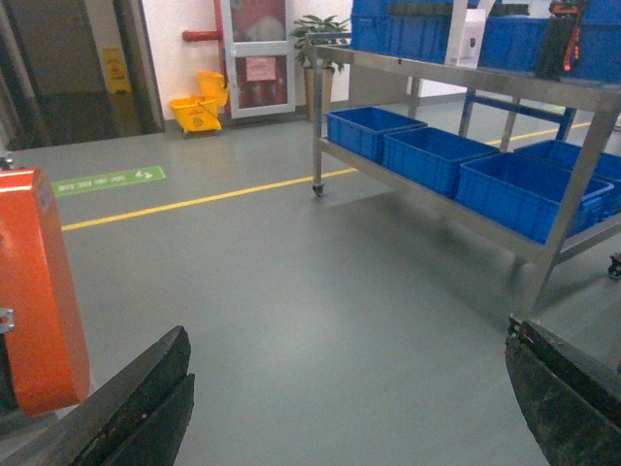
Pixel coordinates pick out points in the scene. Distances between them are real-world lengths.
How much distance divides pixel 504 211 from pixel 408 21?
3.064 ft

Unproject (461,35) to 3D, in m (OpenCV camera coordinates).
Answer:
(0.514, -0.759, 1.431)

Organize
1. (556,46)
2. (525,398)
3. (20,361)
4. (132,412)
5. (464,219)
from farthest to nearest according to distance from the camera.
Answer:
1. (464,219)
2. (556,46)
3. (20,361)
4. (525,398)
5. (132,412)

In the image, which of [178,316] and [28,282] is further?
[178,316]

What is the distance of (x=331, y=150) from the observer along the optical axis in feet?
7.372

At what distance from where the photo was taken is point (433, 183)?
1.688 metres

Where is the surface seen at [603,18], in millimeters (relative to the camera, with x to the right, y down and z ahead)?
(875, -695, 1219)

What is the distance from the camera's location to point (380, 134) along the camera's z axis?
190.9 centimetres

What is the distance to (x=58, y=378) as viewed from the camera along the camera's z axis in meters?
0.677

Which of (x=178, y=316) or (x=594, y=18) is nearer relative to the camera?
(x=594, y=18)

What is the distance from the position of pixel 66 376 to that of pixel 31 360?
0.198 feet

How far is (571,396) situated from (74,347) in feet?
2.787

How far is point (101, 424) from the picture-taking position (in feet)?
0.224

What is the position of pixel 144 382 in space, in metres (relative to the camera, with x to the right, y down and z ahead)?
(-0.035, 0.028, 0.078)

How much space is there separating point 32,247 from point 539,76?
1410 mm

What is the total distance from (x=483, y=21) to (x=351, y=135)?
82.5cm

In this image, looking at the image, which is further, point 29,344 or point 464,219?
point 464,219

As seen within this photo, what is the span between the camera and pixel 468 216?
152.2 centimetres

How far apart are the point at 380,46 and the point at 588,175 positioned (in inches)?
46.97

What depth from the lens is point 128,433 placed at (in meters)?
0.073

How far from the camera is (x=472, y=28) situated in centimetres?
142.4

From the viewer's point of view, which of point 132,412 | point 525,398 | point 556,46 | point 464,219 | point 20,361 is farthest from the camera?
point 464,219

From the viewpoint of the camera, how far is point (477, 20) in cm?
141.4
